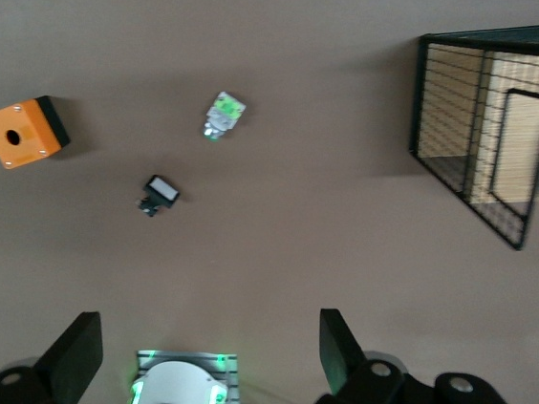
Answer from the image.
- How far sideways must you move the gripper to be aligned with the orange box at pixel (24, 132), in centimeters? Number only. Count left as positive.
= +27.3
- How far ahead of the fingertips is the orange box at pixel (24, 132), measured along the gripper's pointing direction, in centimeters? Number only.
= 33.5
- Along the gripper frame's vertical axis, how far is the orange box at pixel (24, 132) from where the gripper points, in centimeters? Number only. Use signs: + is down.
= -9.5
